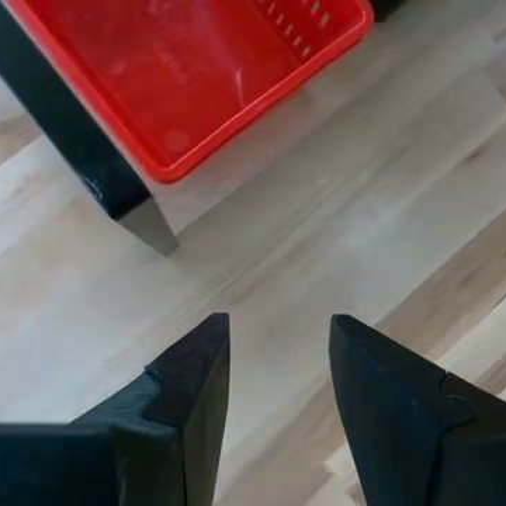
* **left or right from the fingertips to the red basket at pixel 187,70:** left
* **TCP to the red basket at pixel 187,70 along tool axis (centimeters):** 16
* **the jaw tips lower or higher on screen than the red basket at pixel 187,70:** lower
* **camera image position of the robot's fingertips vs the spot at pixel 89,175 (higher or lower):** lower
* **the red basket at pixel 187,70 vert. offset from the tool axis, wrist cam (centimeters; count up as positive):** +7
